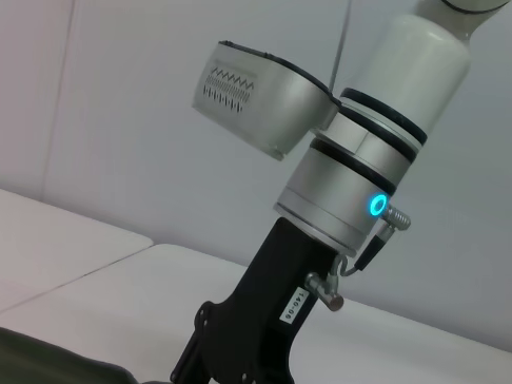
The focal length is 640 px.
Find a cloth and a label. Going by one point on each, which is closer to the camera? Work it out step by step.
Cloth: at (15, 371), depth ≈ 48.9 cm
Label: at (300, 294), depth ≈ 40.1 cm
Compare the depths: 40.1 < 48.9
Answer: label
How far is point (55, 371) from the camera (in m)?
0.498
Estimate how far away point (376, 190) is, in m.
0.399
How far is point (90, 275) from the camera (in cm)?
70.8
